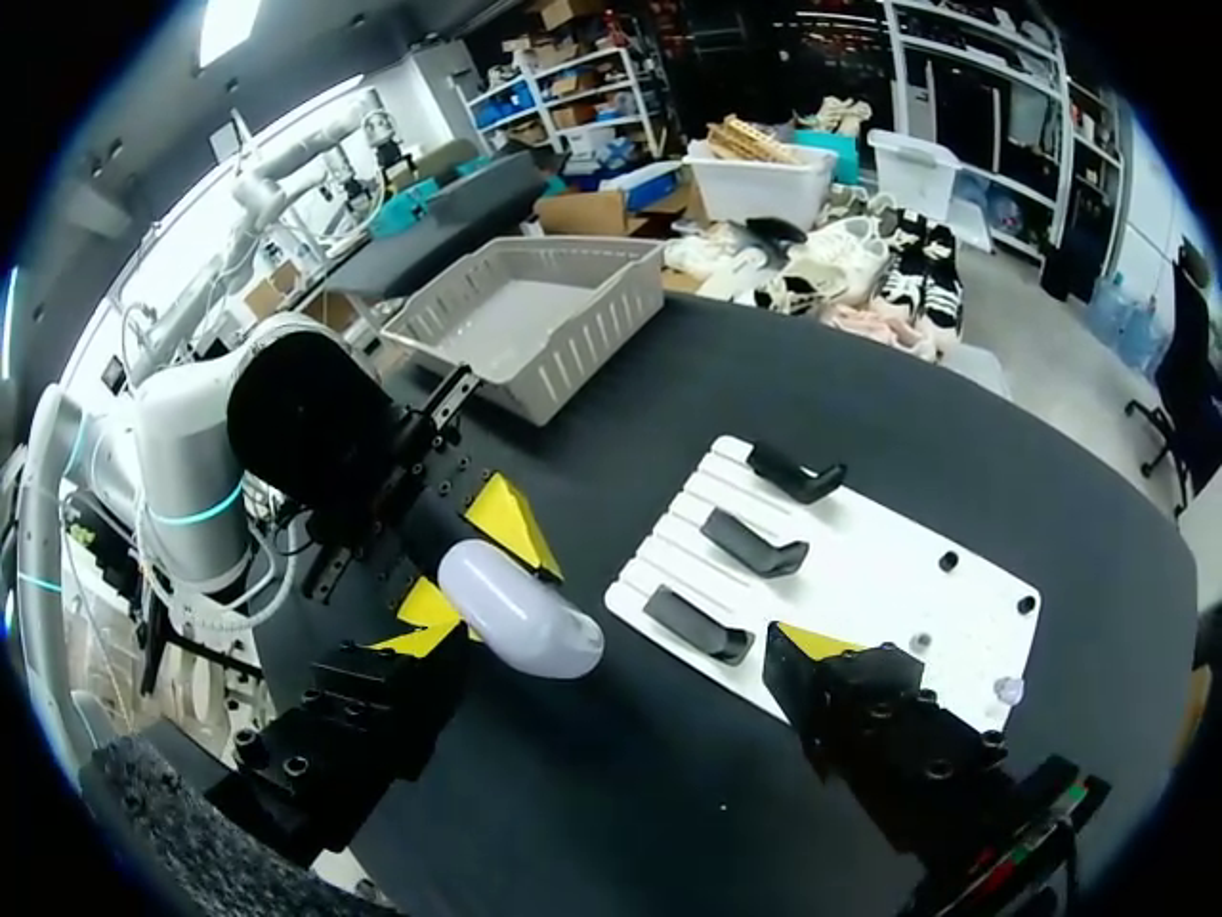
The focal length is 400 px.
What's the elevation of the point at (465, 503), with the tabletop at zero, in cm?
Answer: about 16.4cm
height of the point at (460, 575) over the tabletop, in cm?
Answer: about 17.4cm
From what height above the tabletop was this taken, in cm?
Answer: about 26.2cm
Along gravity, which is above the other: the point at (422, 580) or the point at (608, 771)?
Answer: the point at (422, 580)
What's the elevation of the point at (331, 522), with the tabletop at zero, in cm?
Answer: about 16.9cm
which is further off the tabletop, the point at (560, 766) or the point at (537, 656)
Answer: the point at (537, 656)
